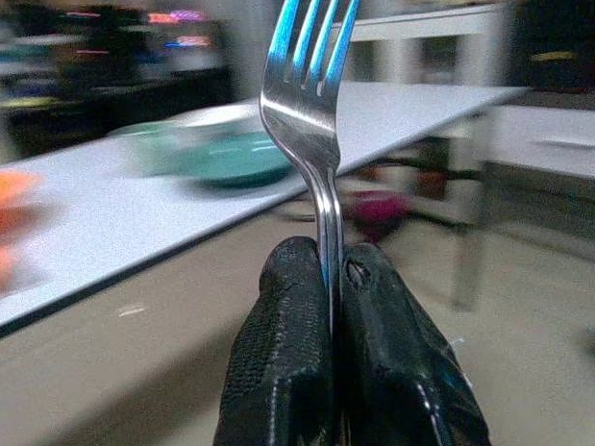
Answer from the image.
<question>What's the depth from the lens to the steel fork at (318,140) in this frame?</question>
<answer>11.4 cm</answer>
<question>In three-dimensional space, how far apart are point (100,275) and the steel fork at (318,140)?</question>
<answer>33.8 cm</answer>
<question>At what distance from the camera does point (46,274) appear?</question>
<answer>38.5 cm</answer>
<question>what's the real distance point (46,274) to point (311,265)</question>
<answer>39.8 cm</answer>
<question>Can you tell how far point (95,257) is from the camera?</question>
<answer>40.7 cm</answer>
